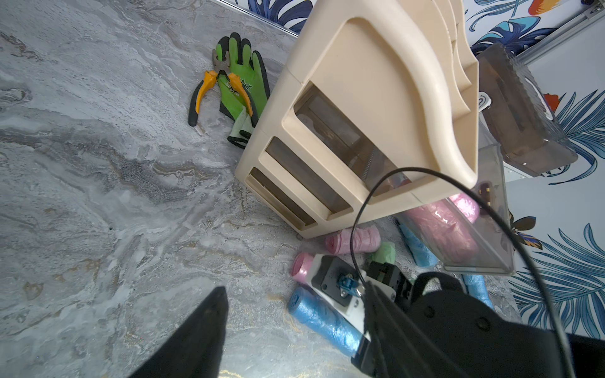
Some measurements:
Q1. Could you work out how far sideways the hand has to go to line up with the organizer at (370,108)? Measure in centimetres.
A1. right by 5.2 centimetres

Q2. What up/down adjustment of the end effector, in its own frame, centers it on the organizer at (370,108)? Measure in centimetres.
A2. up by 6.2 centimetres

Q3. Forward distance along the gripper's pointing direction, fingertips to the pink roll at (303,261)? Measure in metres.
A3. about 0.166 metres

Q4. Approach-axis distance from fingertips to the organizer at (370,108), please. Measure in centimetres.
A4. about 9.4 centimetres

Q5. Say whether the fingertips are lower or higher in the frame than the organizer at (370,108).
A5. lower

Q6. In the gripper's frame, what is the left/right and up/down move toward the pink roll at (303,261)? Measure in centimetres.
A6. right by 0.8 centimetres, down by 15.7 centimetres

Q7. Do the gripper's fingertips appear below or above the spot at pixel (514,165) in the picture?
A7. below

